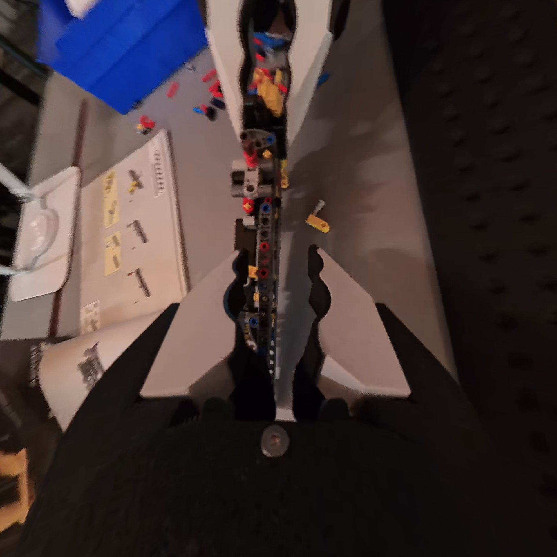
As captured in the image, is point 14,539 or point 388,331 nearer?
point 388,331

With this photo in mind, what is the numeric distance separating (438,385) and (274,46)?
1.225 ft

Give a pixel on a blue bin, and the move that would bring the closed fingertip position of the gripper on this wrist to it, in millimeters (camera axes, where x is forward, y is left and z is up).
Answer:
[121, 45], offset (150, 204, 287)

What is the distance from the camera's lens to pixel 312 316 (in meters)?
0.209

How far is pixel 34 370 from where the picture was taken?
0.290 m

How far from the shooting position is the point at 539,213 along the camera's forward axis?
0.144 m

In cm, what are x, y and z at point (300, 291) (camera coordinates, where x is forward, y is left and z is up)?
(21.7, -2.1, -1.2)

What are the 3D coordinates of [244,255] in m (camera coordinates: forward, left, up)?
(0.129, 0.019, 0.013)

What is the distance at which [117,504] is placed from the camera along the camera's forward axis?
0.041 metres

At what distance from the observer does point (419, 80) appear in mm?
191

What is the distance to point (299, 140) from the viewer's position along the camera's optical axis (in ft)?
0.804

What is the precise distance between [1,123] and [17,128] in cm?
48.9

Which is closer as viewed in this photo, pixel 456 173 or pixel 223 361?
pixel 223 361

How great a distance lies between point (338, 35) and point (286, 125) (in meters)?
0.073

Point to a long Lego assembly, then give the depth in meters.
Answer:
(265, 223), 0.145 meters

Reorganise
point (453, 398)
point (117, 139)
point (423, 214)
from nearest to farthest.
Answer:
point (453, 398)
point (423, 214)
point (117, 139)

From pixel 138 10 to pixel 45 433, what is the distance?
1.689 feet

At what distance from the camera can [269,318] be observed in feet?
0.478

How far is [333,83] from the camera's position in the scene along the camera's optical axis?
241mm
